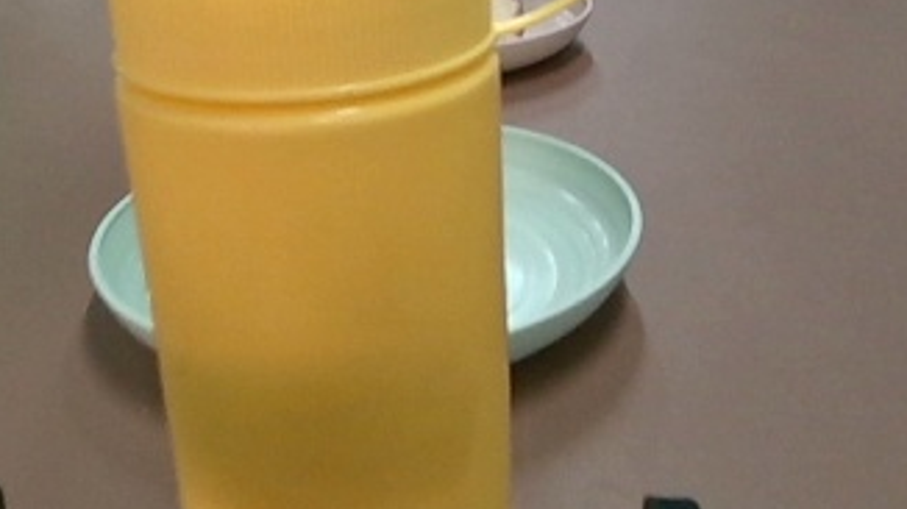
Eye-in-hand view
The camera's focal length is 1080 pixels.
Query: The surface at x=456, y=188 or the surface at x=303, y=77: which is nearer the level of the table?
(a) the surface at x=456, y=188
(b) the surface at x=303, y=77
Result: (a) the surface at x=456, y=188
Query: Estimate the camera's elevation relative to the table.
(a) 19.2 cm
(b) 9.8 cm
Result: (a) 19.2 cm
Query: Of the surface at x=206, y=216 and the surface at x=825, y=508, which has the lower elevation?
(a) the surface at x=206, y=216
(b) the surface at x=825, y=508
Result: (b) the surface at x=825, y=508
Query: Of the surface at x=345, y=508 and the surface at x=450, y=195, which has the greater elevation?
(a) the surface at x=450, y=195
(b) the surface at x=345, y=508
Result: (a) the surface at x=450, y=195
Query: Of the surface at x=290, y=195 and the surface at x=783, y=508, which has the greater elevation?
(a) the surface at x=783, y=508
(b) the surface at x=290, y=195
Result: (b) the surface at x=290, y=195
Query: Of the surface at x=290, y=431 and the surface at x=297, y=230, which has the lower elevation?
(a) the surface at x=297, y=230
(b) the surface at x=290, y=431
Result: (b) the surface at x=290, y=431
